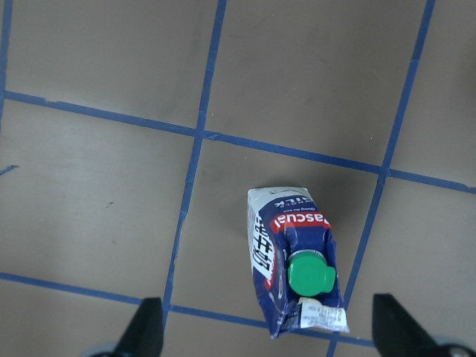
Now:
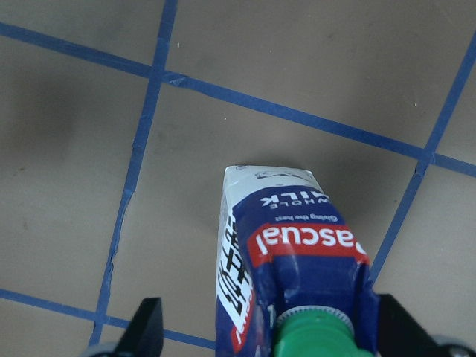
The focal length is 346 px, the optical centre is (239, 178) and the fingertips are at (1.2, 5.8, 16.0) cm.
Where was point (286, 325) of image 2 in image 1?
[292, 259]
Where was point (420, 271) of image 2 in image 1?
[391, 253]
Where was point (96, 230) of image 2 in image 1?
[162, 242]
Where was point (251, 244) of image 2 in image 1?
[271, 224]
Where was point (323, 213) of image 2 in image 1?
[308, 207]
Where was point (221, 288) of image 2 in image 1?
[255, 261]
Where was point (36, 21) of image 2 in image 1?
[122, 107]
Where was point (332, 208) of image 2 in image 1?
[312, 204]
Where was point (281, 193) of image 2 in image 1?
[285, 199]
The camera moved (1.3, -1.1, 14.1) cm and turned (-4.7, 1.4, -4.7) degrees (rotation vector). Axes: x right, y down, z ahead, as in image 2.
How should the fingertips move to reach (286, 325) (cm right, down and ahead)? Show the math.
Match in image 1: (292, 259)
Lens distortion: small
Without the rotation = (292, 259) rotated by (4.7, -1.4, 4.7) degrees = (277, 233)
Disparity in y = 233 − 325 = -92 px
Pixels from centre = 233 − 178 = 55 px
Depth = (focal length × move down − pixels from centre × move ahead) / disparity = (346 × (-1.1) − 55 × 14.1) / (-92) = (-380.6 − 775.5) / (-92) = -1156.1 / (-92) = 12.6 cm
Right of the camera = (x − centre x) × depth / focal length = (286 − 239) × 12.6 / 346 = 1.7 cm
Down from the camera = (y − centre y) × depth / focal length = (325 − 178) × 12.6 / 346 = 5.4 cm
Offset = (right, down, depth) − fingertips = (1.7, 5.4, 12.6) − (1.2, 5.8, 16.0) = (0.5, -0.4, -3.4) cm
Between the fingers? maybe
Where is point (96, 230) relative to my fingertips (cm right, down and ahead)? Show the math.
Match in image 1: (162, 242)
Lens distortion: small
Without the rotation = (162, 242) rotated by (4.7, -1.4, 4.7) degrees = (150, 207)
Disparity in x = 150 − 96 = 54 px
Pixels from centre = 150 − 239 = -89 px
Depth = (focal length × move right − pixels from centre × move ahead) / disparity = (346 × 1.3 − (-89) × 14.1) / 54 = (449.8 − (-1254.9)) / 54 = 1704.7 / 54 = 31.6 cm
Right of the camera = (x − centre x) × depth / focal length = (96 − 239) × 31.6 / 346 = -13.1 cm
Down from the camera = (y − centre y) × depth / focal length = (230 − 178) × 31.6 / 346 = 4.7 cm
Offset = (right, down, depth) − fingertips = (-13.1, 4.7, 31.6) − (1.2, 5.8, 16.0) = (-14.3, -1.1, 15.6) cm
Between the fingers? no
